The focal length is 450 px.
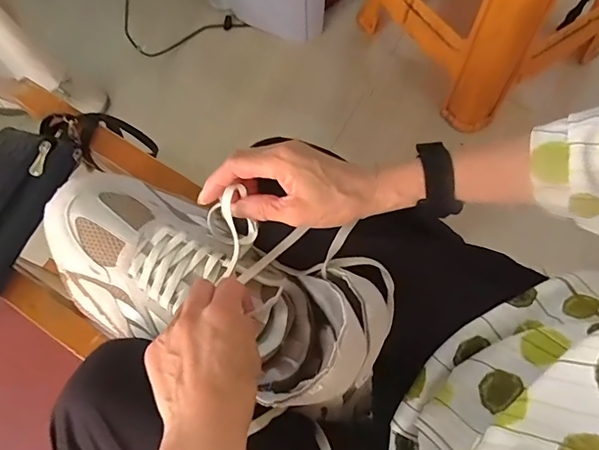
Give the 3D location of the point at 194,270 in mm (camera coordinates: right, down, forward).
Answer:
(-91, 39, 389)

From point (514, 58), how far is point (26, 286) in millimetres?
802

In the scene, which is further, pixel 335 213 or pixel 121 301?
pixel 121 301

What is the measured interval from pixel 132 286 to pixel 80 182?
0.104m

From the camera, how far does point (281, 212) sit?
1.151ft

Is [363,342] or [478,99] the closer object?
[363,342]

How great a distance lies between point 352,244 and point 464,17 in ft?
3.018

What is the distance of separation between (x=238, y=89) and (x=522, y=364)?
809mm

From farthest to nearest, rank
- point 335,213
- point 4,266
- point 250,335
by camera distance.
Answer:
point 4,266 > point 335,213 > point 250,335

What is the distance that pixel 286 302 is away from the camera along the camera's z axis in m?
0.423

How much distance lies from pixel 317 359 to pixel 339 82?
0.702 m

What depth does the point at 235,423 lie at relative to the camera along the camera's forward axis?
0.888ft

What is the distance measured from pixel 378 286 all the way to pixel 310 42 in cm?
74.3

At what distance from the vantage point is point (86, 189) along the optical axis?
389mm

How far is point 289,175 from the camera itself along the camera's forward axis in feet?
1.114

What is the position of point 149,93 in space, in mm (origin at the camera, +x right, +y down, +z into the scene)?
(-324, -284, 967)

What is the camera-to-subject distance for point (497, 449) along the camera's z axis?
0.270 meters

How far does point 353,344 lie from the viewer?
0.308m

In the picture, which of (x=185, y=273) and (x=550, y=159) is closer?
(x=550, y=159)

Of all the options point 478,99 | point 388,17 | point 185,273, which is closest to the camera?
point 185,273

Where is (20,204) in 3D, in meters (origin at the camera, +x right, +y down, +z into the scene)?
(-0.294, -0.021, 0.473)

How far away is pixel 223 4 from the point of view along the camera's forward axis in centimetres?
100.8

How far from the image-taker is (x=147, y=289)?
0.381 metres
